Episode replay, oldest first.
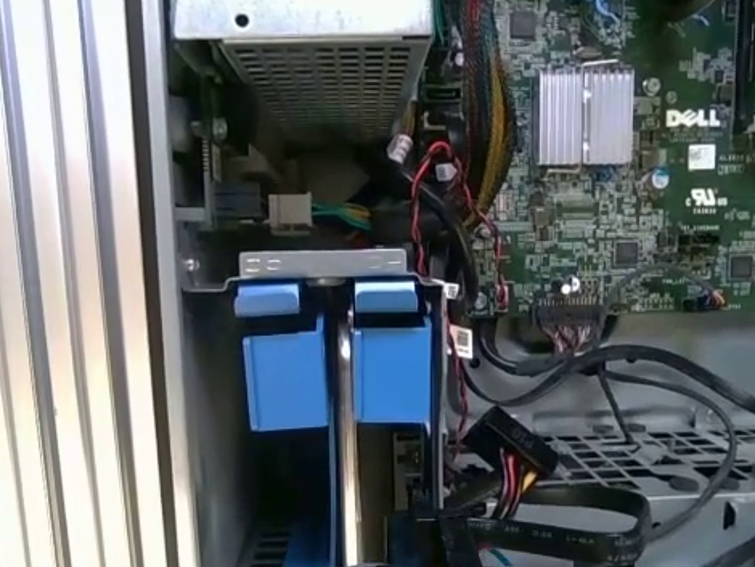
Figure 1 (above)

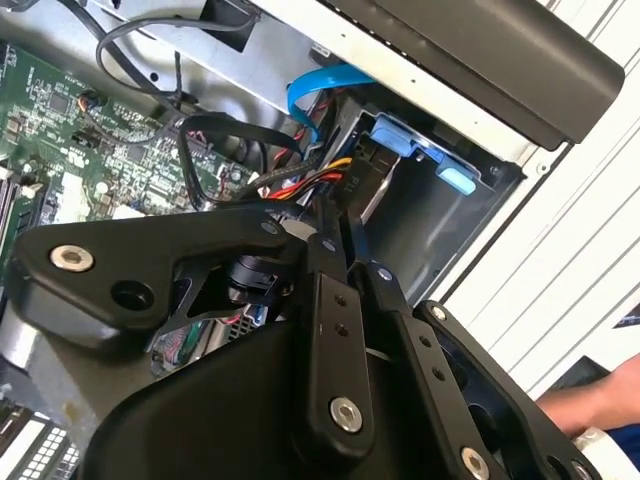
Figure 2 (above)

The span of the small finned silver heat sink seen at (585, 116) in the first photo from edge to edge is 4.6 cm.
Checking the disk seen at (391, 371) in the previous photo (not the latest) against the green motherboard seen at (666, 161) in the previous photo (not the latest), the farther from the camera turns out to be the green motherboard.
